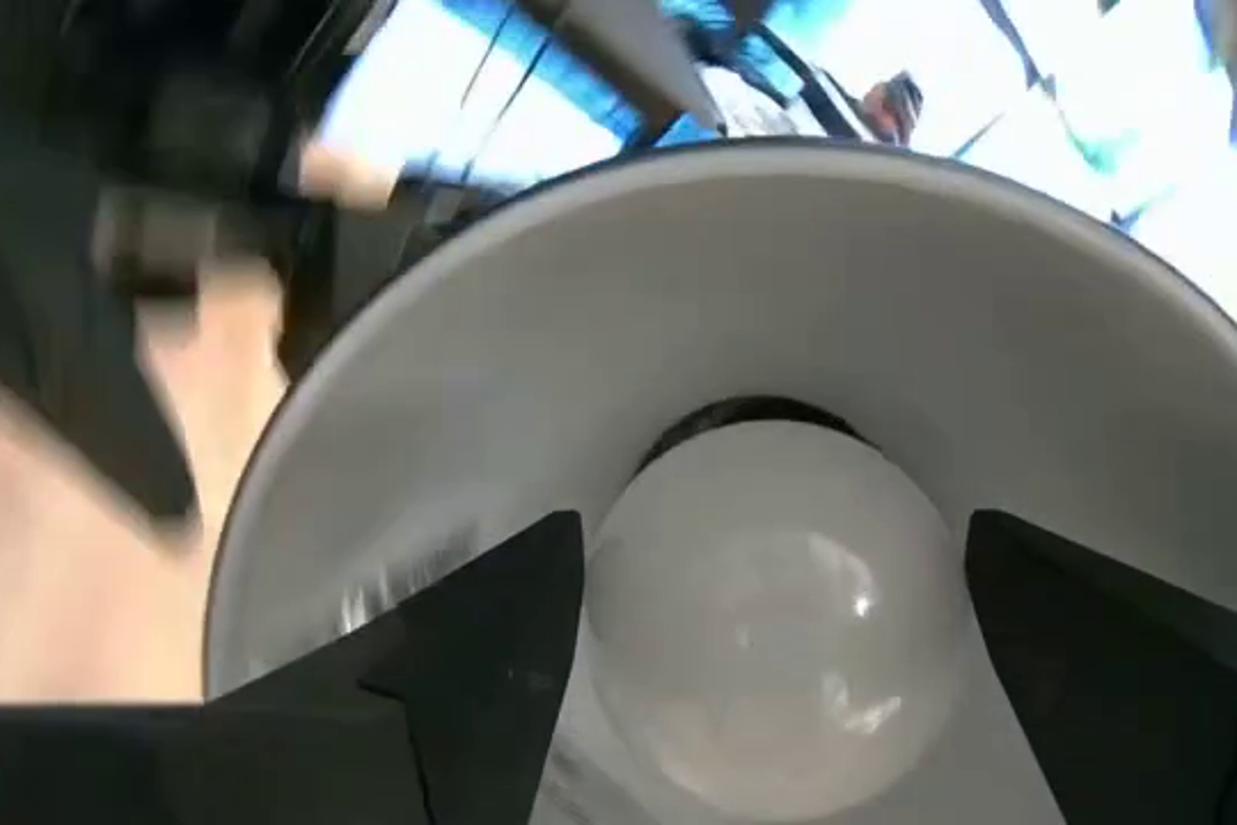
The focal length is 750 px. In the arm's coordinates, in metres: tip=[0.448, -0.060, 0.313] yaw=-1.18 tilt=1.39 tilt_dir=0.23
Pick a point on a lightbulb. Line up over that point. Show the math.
Lightbulb: at (768, 599)
Spot straight below the gripper: (783, 542)
Offset right in the picture ≈ -0.001 m
Offset up in the picture ≈ -0.010 m
Picture right, in the arm's axes = (cos(yaw), sin(yaw)) = (cos(-1.18), sin(-1.18)) = (0.381, -0.925)
Picture up, in the arm's axes = (-sin(yaw), cos(yaw)) = (0.925, 0.381)
Move = offset right × picture right + offset up × picture up = -0.001 × (0.381, -0.925) + (-0.010) × (0.925, 0.381) = (-0.010, -0.003) m
Target = tip + move = (0.448, -0.060) + (-0.010, -0.003) = (0.438, -0.063) m
Distance to move = √((-0.010)² + (-0.003)²) = 0.010 m
Lined up to begin with (within 0.02 m)? 0.010 < 0.02, so yes
